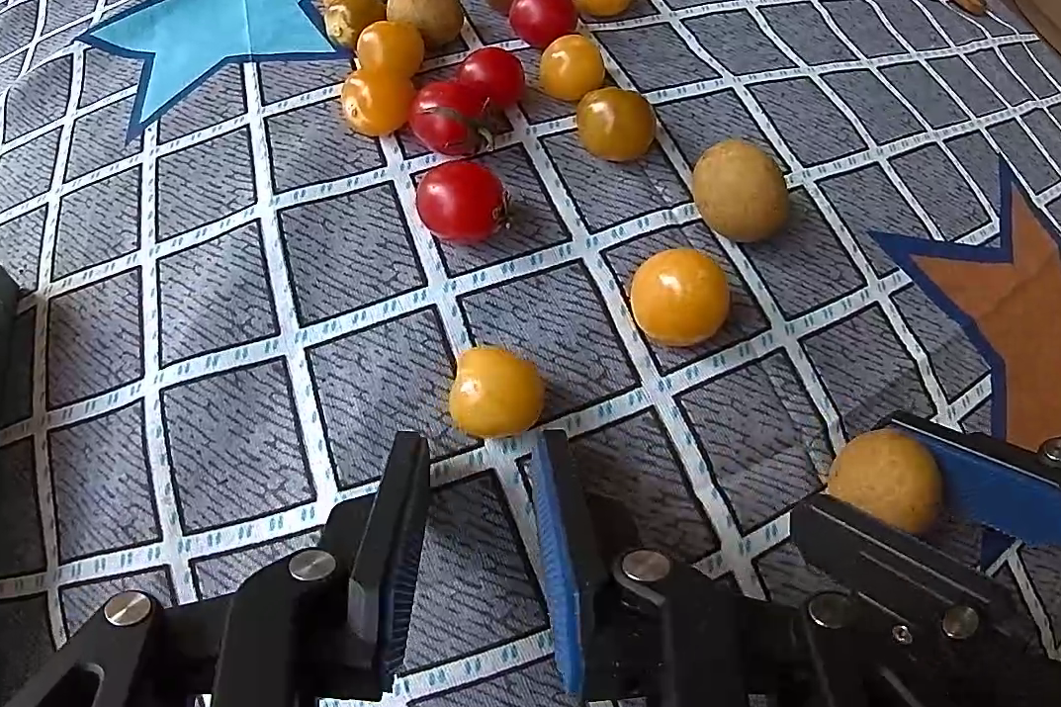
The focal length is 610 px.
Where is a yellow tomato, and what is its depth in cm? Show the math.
Position in the image: (495, 392)
Opposite edges: (448, 393), (545, 393)
Size in the image = 545 - 448 = 97 px
True size: about 2.0 cm
Depth = focal length * true size / size in the image = 610 * 2.0 / 97 = 12.6 cm
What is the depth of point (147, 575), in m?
0.115
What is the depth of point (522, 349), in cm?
14.3
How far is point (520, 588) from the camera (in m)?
0.116
